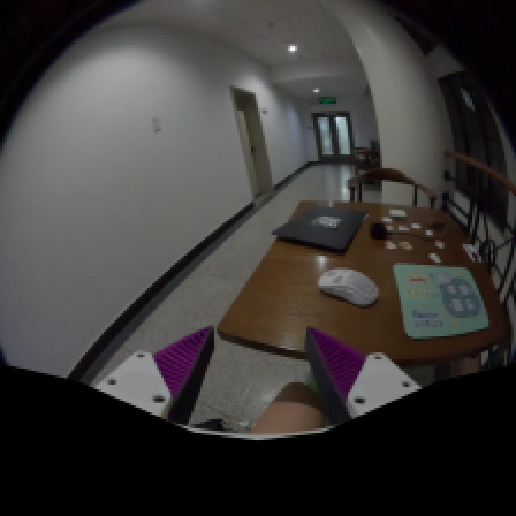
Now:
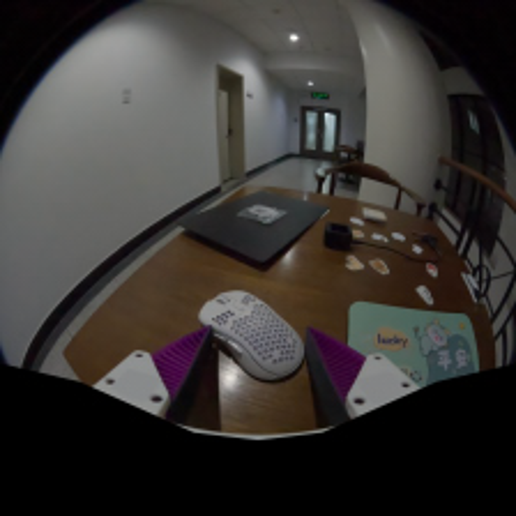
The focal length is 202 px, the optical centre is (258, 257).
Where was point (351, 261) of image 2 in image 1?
[388, 244]
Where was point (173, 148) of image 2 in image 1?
[208, 171]
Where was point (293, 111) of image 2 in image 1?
[306, 120]
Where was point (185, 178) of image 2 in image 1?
[222, 198]
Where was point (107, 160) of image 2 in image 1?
[150, 186]
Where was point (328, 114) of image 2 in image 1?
[338, 117]
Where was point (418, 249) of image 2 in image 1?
[429, 233]
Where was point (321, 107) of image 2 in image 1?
[330, 111]
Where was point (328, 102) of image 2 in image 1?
[336, 106]
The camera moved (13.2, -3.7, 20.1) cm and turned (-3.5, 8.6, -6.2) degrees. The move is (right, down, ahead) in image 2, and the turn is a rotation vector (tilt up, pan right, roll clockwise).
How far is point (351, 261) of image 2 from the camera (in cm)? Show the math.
Match in image 1: (388, 244)
Lens distortion: too large to triangulate
Depth ≈ 32.0 cm
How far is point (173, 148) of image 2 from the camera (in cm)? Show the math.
Match in image 1: (208, 171)
Lens distortion: too large to triangulate
Depth ≈ 182.1 cm
